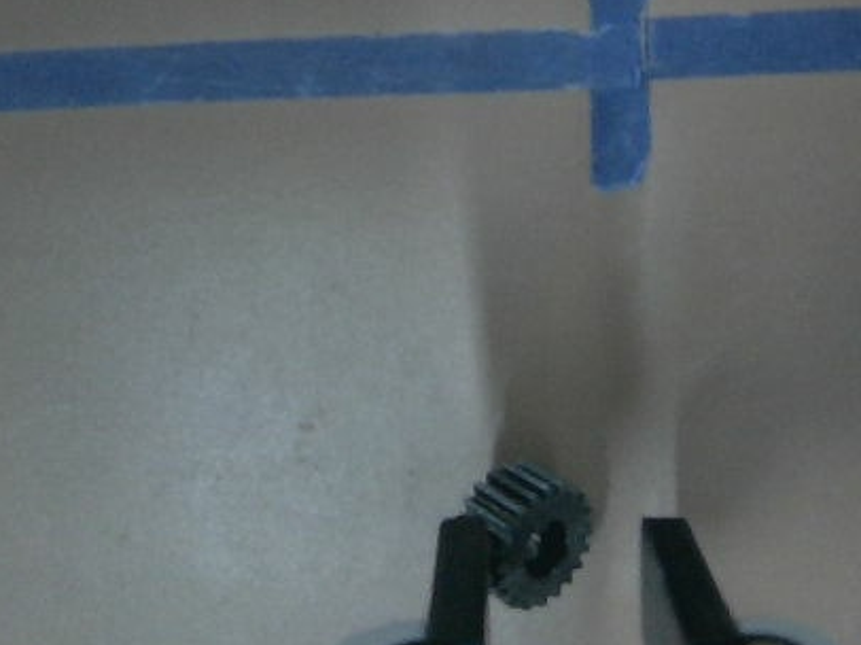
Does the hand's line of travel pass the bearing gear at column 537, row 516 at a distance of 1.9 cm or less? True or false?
True.
